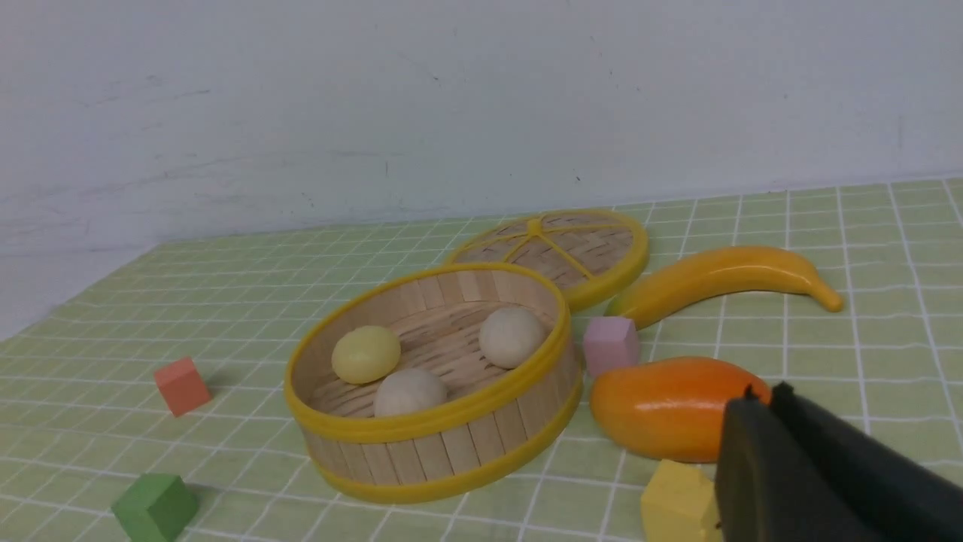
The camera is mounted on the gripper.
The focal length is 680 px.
Can the hand, opened 5 in, get around the basket at pixel x=412, y=458? (Y/N)
=> N
distance from camera to the basket at pixel x=412, y=458? Give it in inches. Number only.
=> 17.7
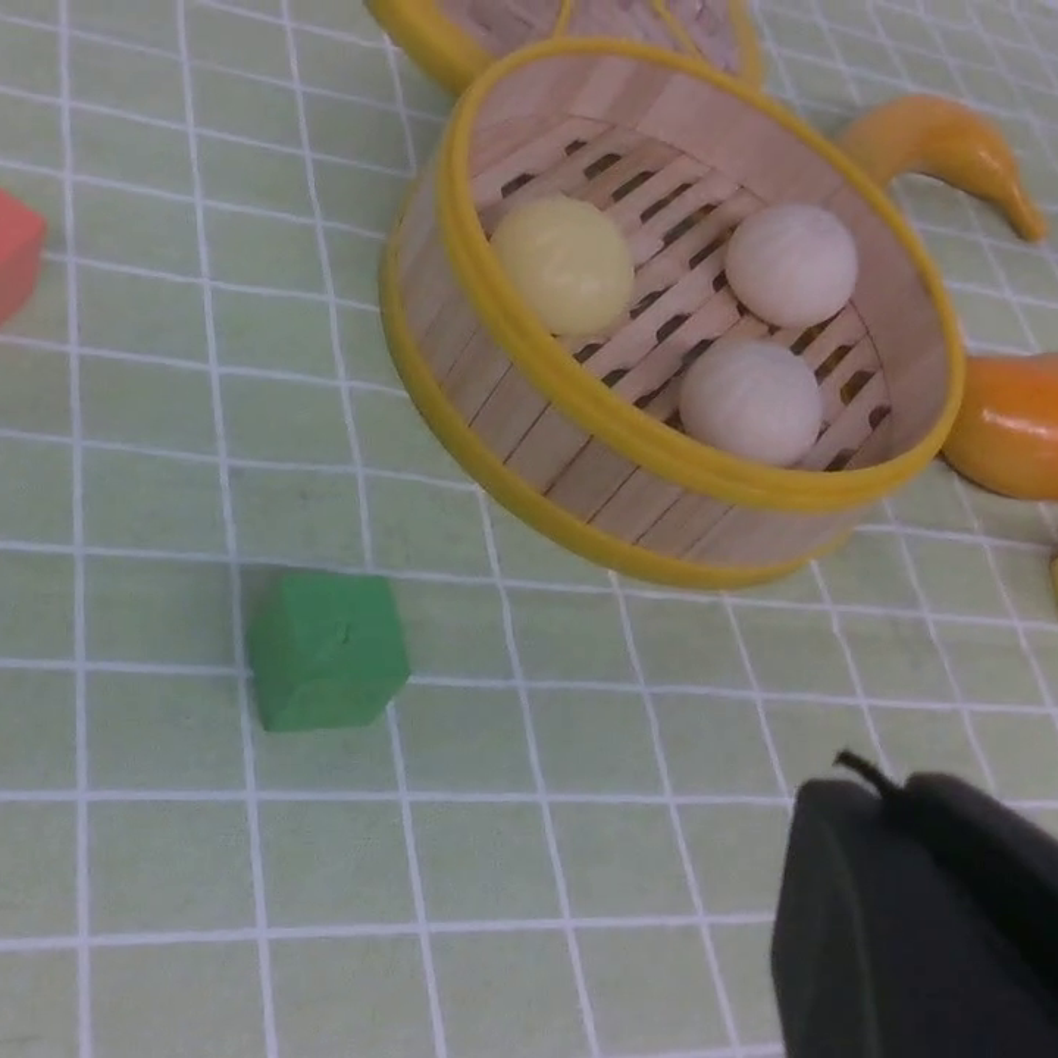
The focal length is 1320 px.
distance from camera to the basket at pixel x=613, y=122? Give it in inches. Number only.
=> 22.3
